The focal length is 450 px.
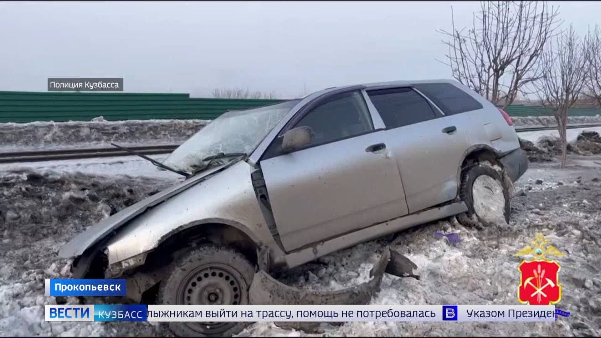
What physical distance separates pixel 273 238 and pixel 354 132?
124cm

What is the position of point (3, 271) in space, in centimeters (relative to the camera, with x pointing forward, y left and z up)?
(410, 272, -94)

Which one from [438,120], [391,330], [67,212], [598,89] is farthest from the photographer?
[598,89]

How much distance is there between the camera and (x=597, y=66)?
11461 millimetres

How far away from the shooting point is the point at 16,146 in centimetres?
1303

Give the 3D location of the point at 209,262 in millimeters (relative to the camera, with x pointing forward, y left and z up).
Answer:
(3164, 645, -661)

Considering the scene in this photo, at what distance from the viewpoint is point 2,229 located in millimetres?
5066

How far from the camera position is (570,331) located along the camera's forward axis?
9.99 ft

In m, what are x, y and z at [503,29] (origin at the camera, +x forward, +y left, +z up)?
(9.72, -4.42, 3.04)

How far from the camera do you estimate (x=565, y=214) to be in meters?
5.46

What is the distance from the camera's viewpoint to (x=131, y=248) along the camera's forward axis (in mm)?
3057

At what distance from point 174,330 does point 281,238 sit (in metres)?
0.99

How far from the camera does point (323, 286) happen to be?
12.4 feet

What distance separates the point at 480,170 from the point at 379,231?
1.54 metres

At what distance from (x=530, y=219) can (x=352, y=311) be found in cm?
321

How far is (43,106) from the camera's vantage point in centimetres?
1617

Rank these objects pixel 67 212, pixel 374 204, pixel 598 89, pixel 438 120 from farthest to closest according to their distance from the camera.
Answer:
pixel 598 89 → pixel 67 212 → pixel 438 120 → pixel 374 204

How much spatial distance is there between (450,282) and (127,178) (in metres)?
4.88

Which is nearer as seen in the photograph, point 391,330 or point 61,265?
point 391,330

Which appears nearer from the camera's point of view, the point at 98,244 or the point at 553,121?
the point at 98,244

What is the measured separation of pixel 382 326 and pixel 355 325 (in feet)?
0.59

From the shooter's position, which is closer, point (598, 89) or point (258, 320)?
point (258, 320)

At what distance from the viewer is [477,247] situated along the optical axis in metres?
4.29
